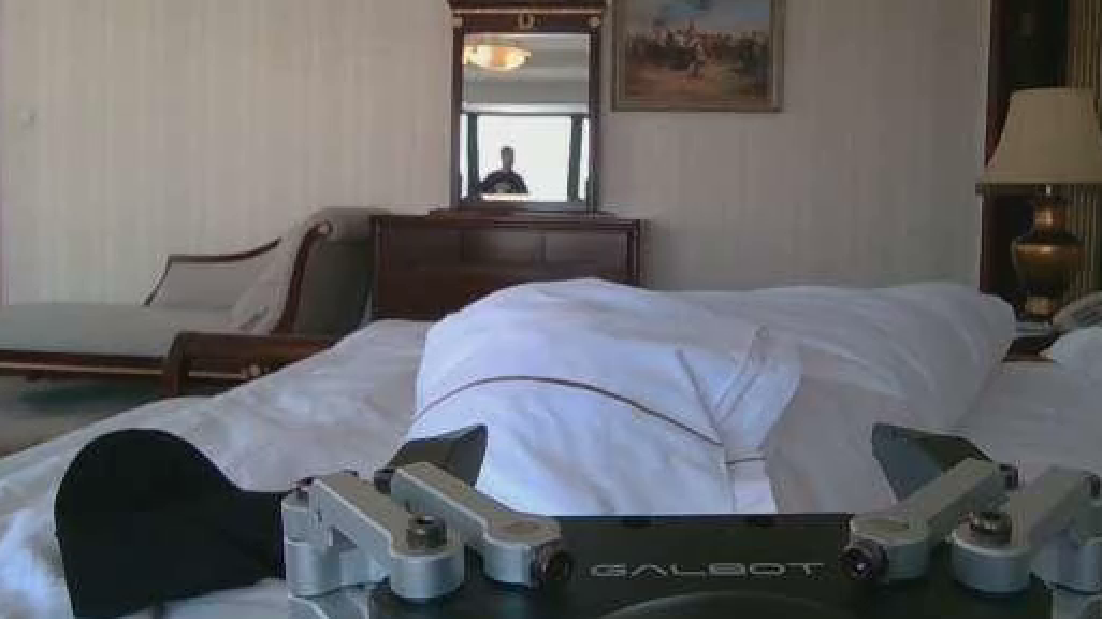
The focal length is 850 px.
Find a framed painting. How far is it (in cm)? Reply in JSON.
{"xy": [697, 44], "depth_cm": 397.3}
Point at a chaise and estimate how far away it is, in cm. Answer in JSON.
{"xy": [299, 284], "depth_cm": 341.9}
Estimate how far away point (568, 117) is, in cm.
400.0
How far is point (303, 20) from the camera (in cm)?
410.0
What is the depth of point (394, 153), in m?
4.102
